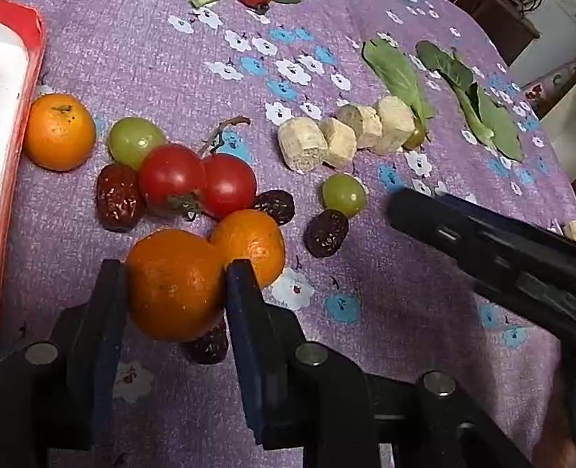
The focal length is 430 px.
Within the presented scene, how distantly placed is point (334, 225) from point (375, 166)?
3.59 inches

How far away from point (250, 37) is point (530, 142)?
0.440m

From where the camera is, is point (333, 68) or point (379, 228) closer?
point (379, 228)

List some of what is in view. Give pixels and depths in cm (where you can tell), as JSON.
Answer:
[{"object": "orange mandarin", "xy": [172, 292], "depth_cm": 11.6}, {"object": "red-rimmed white tray", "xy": [15, 124]}]

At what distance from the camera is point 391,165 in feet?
1.018

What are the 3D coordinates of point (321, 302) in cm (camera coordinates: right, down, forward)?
(1.8, 3.5, 22.1)

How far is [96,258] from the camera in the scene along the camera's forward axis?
0.551ft

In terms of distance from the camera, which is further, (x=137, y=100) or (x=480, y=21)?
(x=480, y=21)

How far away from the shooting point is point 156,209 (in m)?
0.169

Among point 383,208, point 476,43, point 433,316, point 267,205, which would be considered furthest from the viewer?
point 476,43

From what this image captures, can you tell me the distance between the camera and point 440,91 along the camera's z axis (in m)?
0.438

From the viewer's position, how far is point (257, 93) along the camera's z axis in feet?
0.879

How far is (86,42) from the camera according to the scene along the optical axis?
0.713ft

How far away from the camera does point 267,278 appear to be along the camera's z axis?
0.594 feet

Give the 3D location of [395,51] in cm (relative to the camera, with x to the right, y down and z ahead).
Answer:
(11.8, -17.7, 40.3)

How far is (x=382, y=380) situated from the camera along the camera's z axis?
0.287 ft

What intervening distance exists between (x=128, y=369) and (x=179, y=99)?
0.156 metres

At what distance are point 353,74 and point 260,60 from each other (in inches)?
3.71
